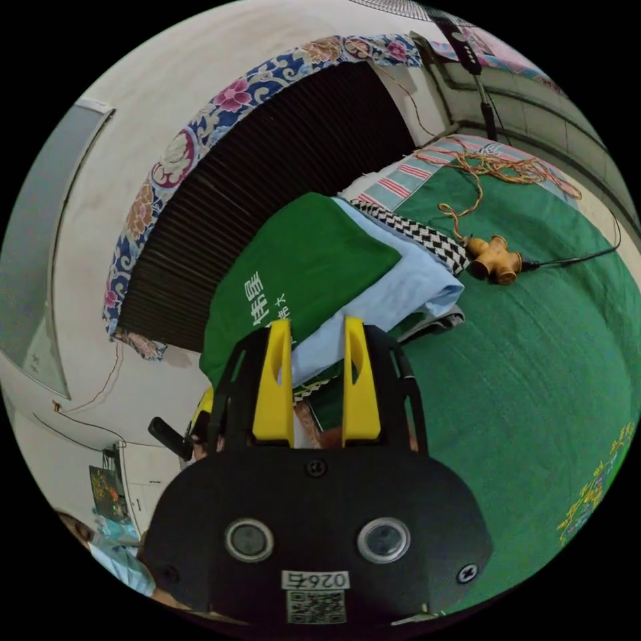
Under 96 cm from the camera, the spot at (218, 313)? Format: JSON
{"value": true}

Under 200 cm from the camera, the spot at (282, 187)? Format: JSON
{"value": true}

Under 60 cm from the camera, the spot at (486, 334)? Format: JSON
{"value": true}

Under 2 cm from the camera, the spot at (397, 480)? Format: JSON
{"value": false}

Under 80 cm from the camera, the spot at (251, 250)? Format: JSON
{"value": true}

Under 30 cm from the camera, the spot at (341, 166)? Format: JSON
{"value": false}

